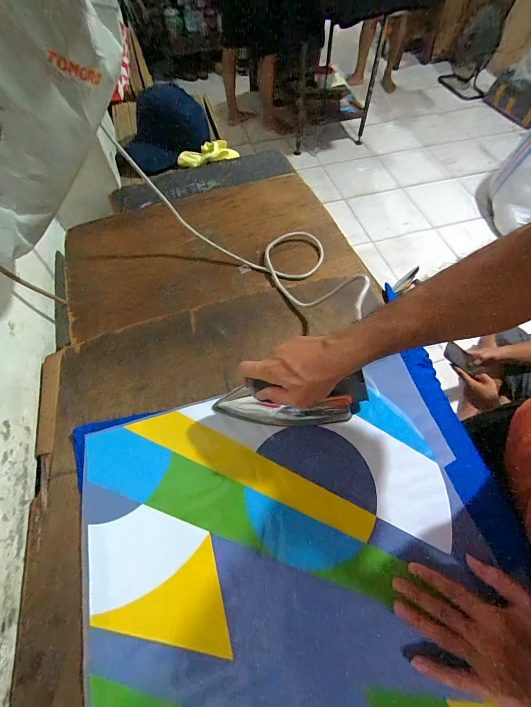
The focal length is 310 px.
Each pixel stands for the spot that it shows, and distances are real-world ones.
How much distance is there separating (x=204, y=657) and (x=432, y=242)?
2097 millimetres

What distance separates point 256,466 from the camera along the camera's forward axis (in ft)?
1.46

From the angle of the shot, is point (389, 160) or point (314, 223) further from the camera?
point (389, 160)

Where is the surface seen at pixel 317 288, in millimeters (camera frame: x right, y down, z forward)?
(101, -126, 602)

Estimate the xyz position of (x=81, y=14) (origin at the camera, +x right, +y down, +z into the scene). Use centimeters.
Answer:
(-16.1, -29.6, 26.9)

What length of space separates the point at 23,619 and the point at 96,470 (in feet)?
0.58

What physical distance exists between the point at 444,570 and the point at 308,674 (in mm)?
195

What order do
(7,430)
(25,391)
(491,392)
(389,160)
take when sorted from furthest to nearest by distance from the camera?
(389,160)
(491,392)
(25,391)
(7,430)

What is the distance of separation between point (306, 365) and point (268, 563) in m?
0.26

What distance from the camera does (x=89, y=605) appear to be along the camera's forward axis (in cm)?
36.8

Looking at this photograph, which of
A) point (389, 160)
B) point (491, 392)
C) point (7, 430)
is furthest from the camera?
point (389, 160)

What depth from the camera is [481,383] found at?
1051 millimetres

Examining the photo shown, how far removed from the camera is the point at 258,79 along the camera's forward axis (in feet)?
6.90

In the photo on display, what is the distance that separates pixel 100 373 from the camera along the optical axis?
527 millimetres

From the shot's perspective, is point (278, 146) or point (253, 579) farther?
point (278, 146)

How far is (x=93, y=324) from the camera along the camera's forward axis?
57.8cm

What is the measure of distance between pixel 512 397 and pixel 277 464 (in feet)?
4.14

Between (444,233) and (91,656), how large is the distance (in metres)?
2.25

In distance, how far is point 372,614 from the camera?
363mm

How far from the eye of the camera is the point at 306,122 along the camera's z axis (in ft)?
6.95

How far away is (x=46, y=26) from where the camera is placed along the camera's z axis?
0.26 metres

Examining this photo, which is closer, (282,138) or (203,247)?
(203,247)

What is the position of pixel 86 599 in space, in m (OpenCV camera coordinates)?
(-0.215, 0.296, 0.372)
